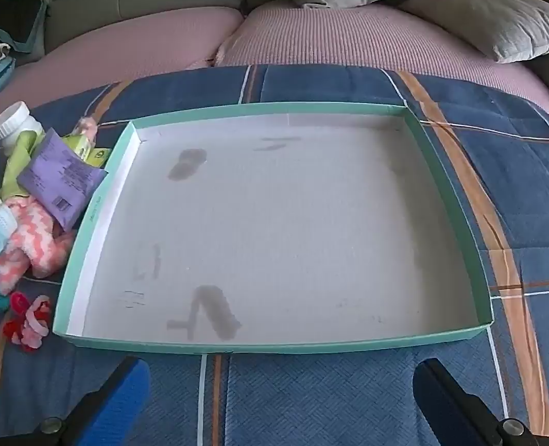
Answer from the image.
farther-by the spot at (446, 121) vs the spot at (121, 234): 82 mm.
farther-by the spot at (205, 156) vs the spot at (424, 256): 79 mm.
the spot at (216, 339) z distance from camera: 191 mm.
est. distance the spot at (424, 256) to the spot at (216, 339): 161 mm.
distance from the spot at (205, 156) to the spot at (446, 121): 280 mm.
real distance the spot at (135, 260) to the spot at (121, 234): 34 mm.
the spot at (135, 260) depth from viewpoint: 230 mm.
